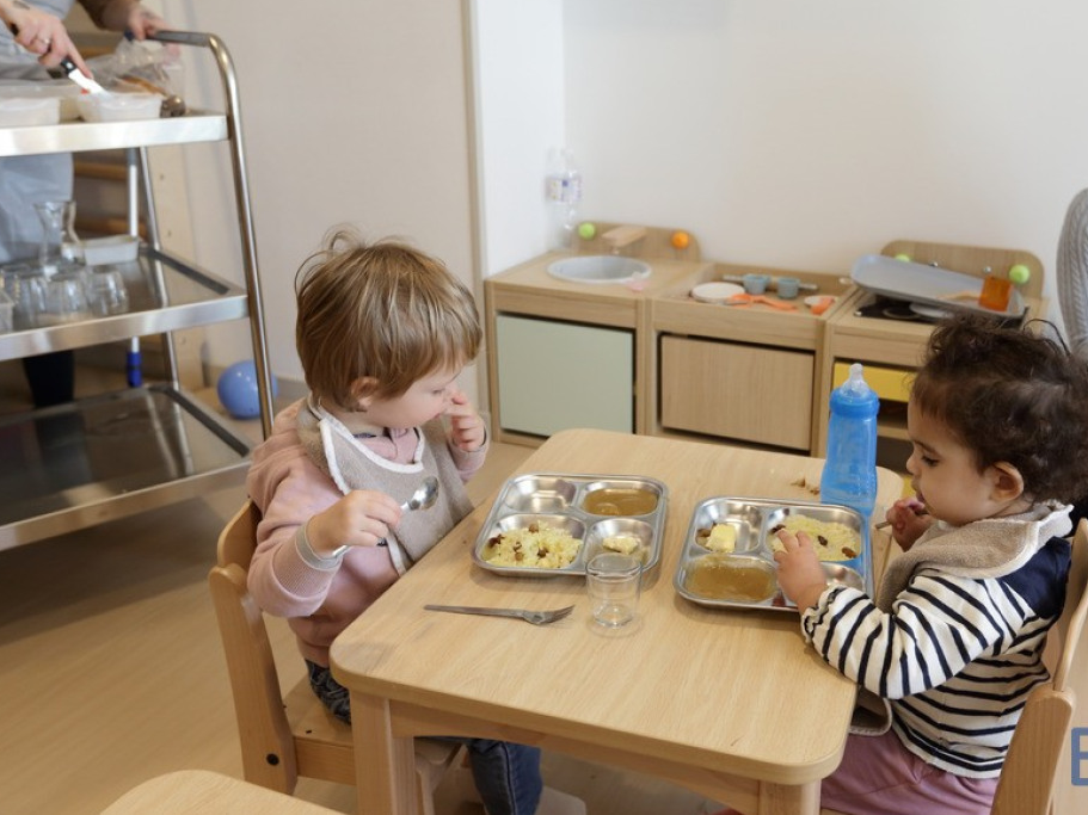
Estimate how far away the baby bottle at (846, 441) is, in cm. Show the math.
Opposite edges: (860, 364), (846, 506)
Real size ≈ 17.4 cm
Apparent size = √((860 - 846)² + (506 - 364)²) = 143 px
Focal length ≈ 1070 px
Depth = focal length · real size / apparent size = 1070 · 17.4 / 143 = 130.2 cm
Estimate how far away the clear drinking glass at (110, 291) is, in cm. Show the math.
Opposite edges: (107, 266), (107, 316)
Real size ≈ 9.1 cm
Apparent size = 316 - 266 = 50 px
Depth = focal length · real size / apparent size = 1070 · 9.1 / 50 = 194.7 cm
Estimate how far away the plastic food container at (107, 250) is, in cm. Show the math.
Opposite edges: (82, 252), (139, 245)
Real size ≈ 11.7 cm
Apparent size = √((139 - 82)² + (252 - 245)²) = 57 px
Depth = focal length · real size / apparent size = 1070 · 11.7 / 57 = 219.6 cm
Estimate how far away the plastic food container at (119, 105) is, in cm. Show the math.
Opposite edges: (77, 108), (162, 106)
Real size ≈ 13.9 cm
Apparent size = √((162 - 77)² + (108 - 106)²) = 85 px
Depth = focal length · real size / apparent size = 1070 · 13.9 / 85 = 175.0 cm
